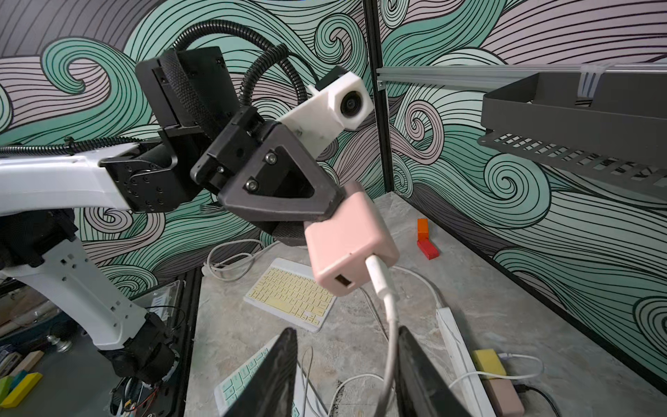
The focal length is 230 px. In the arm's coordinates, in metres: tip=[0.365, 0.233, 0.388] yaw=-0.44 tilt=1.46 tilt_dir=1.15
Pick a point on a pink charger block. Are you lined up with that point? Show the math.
Pink charger block: pixel (346, 248)
Where the gripper would land if lowered straight down: below the image
Gap right in the image: about 0.007 m
Gap up in the image: about 0.033 m
Image right, in the arm's axes = (cos(yaw), sin(yaw)) = (cos(-0.44), sin(-0.44)) = (0.905, -0.426)
Image up, in the arm's axes = (-sin(yaw), cos(yaw)) = (0.426, 0.905)
Move = gap right * image right + gap up * image up = 0.007 * (0.905, -0.426) + 0.033 * (0.426, 0.905) = (0.020, 0.027) m
Target = tip + move = (0.365, 0.233) + (0.020, 0.027) = (0.385, 0.260) m
Distance to move = sqrt(0.020^2 + 0.027^2) = 0.034 m
Lined up (within 0.02 m)? 0.034 >= 0.02, so no
